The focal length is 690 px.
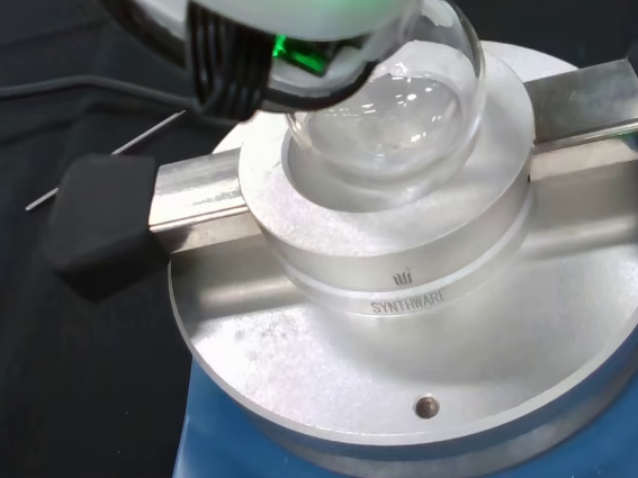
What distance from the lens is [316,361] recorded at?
174 millimetres

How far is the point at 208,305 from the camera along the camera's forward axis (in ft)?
0.64

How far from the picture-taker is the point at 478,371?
6.35 inches

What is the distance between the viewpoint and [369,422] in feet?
0.53

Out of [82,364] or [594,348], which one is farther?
[82,364]

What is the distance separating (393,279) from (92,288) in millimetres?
84

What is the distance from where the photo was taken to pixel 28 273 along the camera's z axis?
1.172ft

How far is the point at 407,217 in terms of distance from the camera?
6.39 inches

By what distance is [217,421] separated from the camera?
0.21 metres

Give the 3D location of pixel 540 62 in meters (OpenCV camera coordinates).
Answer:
(0.068, -0.055, 0.212)

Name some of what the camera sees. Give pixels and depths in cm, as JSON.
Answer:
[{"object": "round metal block", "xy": [347, 366], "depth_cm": 17.1}]

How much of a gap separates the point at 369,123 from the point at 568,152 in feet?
0.17

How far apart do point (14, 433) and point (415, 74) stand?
0.809ft

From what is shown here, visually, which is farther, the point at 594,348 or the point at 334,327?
the point at 334,327

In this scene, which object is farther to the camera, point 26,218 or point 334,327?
point 26,218

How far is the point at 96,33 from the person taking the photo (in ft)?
1.56

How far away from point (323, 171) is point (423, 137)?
0.093 ft

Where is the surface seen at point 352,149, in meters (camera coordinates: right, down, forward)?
(0.008, -0.021, 0.157)
